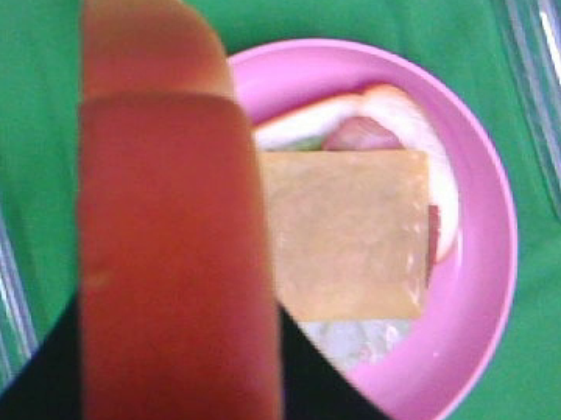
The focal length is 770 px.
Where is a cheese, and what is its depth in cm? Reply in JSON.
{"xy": [346, 209], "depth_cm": 36.5}
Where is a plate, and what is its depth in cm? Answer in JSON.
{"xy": [423, 380], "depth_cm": 38.9}
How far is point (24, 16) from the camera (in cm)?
36.8
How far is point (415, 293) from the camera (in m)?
0.365
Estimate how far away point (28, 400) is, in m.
0.083
